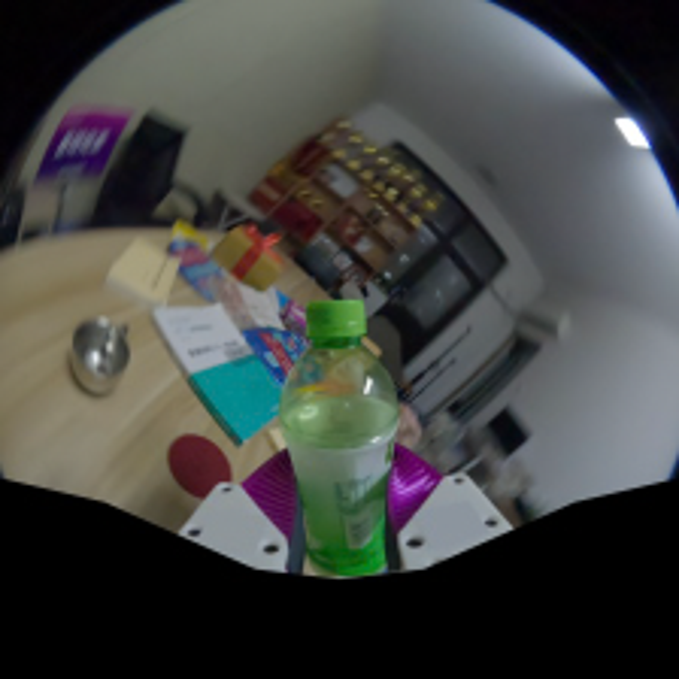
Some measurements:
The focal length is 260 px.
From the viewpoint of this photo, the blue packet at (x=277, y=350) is 0.6 m away.
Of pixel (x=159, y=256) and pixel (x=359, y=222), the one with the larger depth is pixel (x=359, y=222).
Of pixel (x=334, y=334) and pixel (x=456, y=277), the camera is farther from pixel (x=456, y=277).
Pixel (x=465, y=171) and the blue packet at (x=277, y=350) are 3.6 m apart.
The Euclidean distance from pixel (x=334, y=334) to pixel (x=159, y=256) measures 0.6 m.
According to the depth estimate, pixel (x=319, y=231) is 2.8 m from the camera.
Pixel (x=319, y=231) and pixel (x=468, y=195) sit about 2.0 m from each other.
